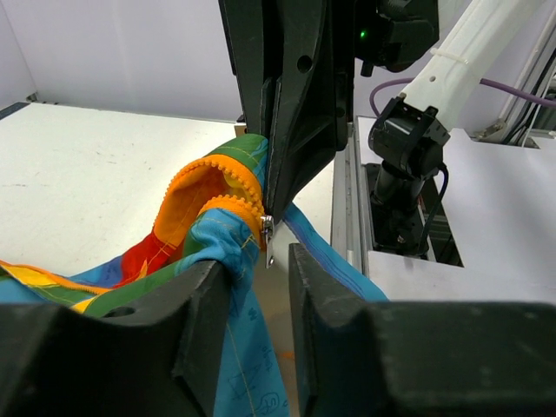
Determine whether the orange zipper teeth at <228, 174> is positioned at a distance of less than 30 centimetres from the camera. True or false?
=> True.
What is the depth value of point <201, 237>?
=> It's about 13.3 centimetres away.
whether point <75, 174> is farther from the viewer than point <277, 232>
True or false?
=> True.
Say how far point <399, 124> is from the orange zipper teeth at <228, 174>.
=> About 31.9 centimetres, straight-line.
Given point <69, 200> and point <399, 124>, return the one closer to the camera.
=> Point <399, 124>, I think.
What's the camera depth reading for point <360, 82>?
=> 69.7 centimetres, roughly.
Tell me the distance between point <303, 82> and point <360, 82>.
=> My estimate is 59.6 centimetres.
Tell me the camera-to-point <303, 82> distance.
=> The depth is 16.3 centimetres.
